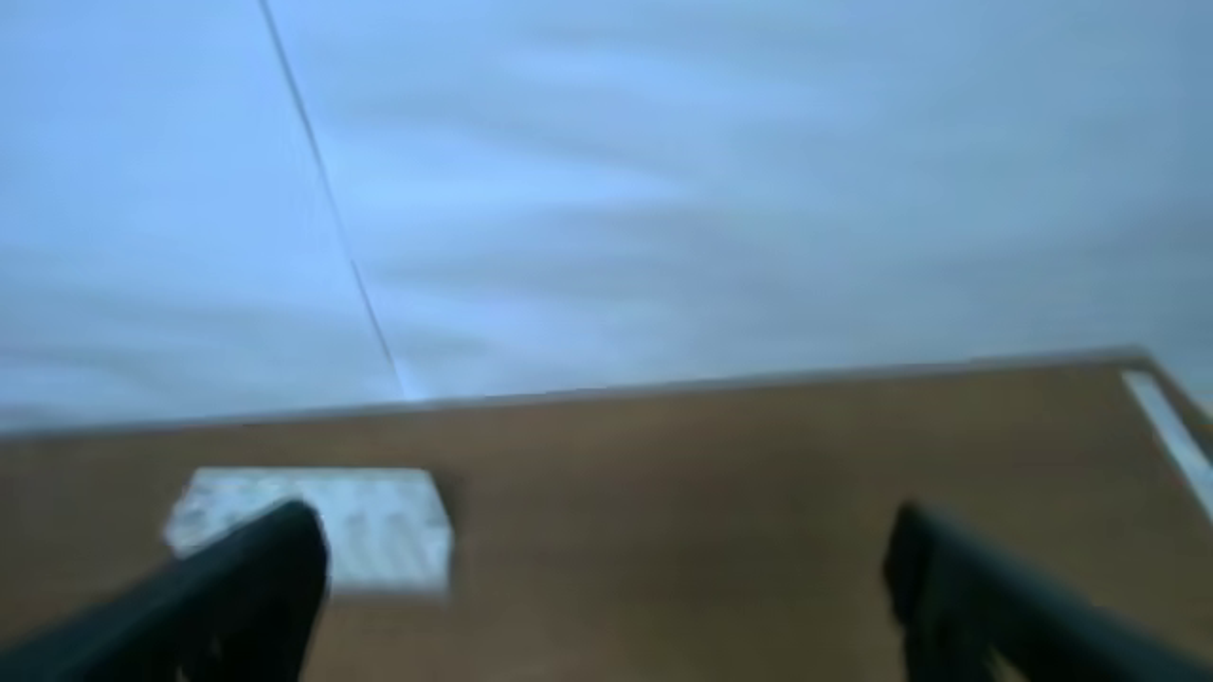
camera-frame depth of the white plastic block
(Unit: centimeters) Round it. Somewhere near 45 cm.
